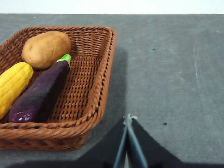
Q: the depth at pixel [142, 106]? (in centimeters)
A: 32.1 centimeters
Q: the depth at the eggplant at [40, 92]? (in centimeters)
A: 27.7 centimeters
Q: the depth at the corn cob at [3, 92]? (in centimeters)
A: 28.1 centimeters
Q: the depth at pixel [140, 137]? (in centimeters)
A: 9.9 centimeters
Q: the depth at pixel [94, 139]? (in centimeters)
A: 27.4 centimeters
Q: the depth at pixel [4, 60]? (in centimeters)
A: 35.8 centimeters
